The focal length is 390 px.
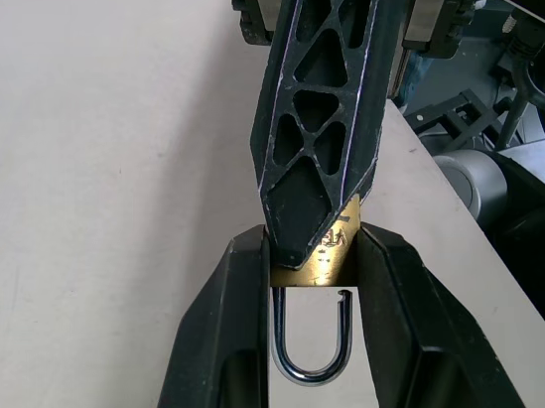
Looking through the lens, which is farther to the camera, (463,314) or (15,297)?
(15,297)

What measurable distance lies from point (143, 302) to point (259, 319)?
0.417 ft

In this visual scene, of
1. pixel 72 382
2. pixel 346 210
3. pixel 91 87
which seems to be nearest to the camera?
pixel 346 210

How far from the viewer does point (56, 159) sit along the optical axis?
212 mm

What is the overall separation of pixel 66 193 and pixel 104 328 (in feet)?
0.246

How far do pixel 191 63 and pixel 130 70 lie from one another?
3.8 cm

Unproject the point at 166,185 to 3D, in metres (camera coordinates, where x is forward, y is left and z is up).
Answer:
(0.210, 0.056, 0.010)

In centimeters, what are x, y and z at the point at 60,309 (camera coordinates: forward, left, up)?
(17.3, 9.3, -4.6)

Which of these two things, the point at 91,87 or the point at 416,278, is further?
the point at 91,87

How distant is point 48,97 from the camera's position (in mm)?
232

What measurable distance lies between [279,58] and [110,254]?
13.7 cm

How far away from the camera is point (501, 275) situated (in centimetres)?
20.3

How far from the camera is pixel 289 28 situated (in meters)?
0.088

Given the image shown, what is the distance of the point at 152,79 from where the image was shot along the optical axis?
24.7 centimetres

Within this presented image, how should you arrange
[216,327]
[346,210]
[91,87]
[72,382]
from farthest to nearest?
[91,87] > [72,382] > [346,210] > [216,327]

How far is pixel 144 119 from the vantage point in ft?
0.757

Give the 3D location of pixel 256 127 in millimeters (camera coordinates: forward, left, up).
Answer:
(91, 4, 18)

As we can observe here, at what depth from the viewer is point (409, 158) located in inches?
9.31

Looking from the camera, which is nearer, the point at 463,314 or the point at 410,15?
the point at 463,314

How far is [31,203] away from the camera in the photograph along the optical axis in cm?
19.8

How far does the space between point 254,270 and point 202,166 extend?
0.504ft

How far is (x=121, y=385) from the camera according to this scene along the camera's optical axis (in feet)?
0.522

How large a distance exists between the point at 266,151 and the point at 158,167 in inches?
5.57
